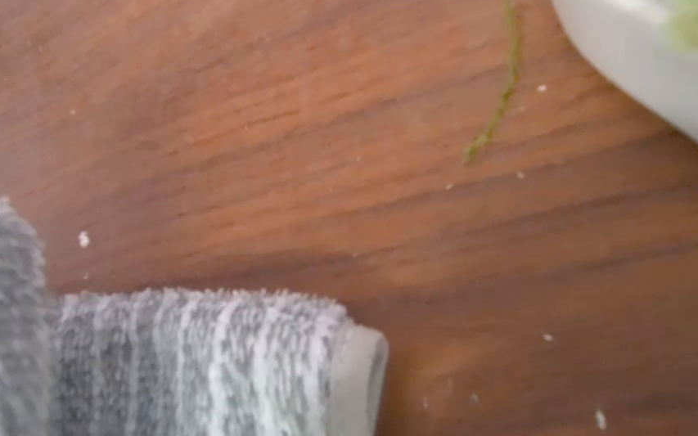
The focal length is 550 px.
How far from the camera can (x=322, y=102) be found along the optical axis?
0.14 m

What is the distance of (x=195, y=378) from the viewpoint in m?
0.12

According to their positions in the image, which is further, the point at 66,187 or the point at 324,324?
the point at 66,187

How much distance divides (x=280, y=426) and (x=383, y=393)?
0.02m

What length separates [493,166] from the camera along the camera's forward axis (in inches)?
4.75

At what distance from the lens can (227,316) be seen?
0.392 feet

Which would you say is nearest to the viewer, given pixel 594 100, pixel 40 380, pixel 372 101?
pixel 40 380

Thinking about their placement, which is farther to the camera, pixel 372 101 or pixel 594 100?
pixel 372 101

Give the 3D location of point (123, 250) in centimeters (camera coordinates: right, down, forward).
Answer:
(-6.8, 0.9, 16.1)

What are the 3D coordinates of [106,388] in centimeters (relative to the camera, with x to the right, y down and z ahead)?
(-5.8, 3.8, 12.7)

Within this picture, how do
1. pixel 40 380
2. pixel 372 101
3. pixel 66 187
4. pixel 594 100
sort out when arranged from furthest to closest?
pixel 66 187
pixel 372 101
pixel 594 100
pixel 40 380

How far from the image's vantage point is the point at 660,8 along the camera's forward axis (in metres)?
0.07

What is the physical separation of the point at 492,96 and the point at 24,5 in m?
0.19

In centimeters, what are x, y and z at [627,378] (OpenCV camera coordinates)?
(5.0, 2.7, 10.5)

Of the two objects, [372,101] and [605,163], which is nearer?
[605,163]

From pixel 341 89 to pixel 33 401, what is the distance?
9.3cm

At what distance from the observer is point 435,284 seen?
0.12m

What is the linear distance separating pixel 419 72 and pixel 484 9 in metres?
0.02

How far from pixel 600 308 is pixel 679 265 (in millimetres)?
15

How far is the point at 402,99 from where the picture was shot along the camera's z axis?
5.19 inches

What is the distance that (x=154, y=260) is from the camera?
15.6 centimetres

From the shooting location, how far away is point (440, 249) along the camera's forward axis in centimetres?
12.3

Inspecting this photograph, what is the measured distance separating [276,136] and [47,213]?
0.09 metres
